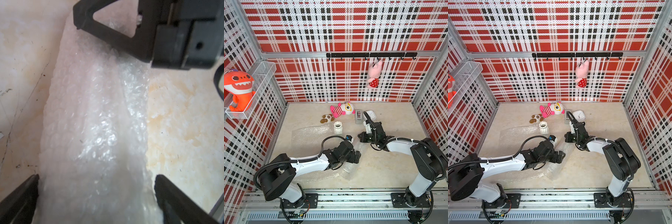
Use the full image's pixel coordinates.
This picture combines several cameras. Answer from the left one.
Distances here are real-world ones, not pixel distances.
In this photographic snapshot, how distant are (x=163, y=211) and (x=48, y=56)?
18.9 cm

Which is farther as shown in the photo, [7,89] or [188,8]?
[7,89]

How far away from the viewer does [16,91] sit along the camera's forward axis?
0.133 m

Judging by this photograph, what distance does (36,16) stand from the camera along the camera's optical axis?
0.521 feet

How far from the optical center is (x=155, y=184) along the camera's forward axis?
9.8 cm

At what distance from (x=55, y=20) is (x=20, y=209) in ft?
0.682

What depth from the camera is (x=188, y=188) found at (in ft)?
0.794

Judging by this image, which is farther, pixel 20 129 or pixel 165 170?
pixel 165 170

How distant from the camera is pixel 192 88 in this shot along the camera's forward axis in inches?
12.20

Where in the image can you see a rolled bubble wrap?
(95, 126)

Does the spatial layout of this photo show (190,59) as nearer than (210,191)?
Yes

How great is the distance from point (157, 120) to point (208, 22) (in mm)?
180

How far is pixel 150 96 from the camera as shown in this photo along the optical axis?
0.237 m

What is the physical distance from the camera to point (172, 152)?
0.238 metres

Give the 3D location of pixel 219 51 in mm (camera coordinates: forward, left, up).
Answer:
(70, -53, 28)

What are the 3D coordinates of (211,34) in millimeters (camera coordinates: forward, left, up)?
(68, -48, 36)

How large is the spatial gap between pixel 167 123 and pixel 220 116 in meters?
0.192

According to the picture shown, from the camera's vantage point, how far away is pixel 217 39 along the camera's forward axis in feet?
0.225
